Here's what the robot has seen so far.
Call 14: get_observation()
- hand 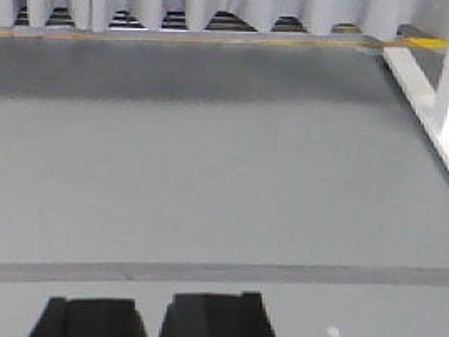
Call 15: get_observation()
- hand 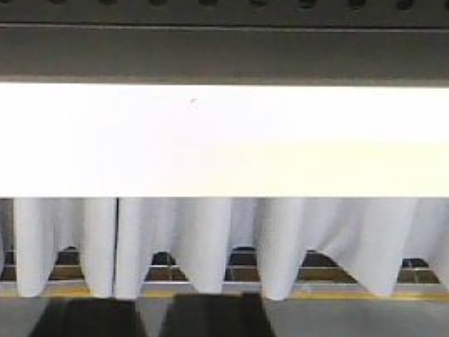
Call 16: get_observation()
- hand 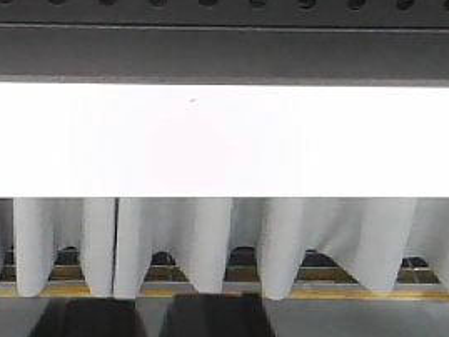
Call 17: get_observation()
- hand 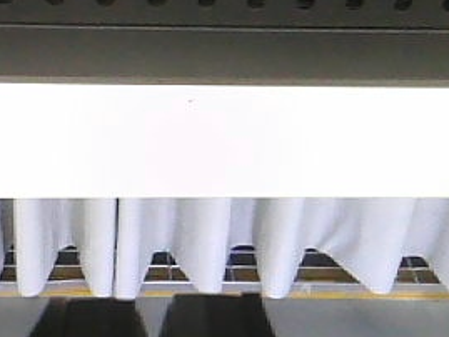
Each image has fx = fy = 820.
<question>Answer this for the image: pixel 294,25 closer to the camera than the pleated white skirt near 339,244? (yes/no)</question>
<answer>yes</answer>
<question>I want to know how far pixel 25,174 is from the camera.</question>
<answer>roughly 0.8 feet</answer>
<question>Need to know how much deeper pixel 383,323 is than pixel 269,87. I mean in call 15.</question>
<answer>roughly 3.6 feet</answer>
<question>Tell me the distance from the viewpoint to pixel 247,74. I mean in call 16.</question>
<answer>roughly 0.9 feet</answer>
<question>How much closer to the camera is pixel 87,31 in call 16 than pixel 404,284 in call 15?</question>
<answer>3.8 feet</answer>
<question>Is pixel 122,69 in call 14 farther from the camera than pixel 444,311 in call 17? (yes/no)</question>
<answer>yes</answer>
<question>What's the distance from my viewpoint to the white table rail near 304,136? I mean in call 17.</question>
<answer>roughly 0.9 feet</answer>
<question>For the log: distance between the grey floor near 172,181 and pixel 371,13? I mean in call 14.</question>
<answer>roughly 2.5 feet</answer>
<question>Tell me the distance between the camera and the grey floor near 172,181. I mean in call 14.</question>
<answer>roughly 5.2 feet</answer>
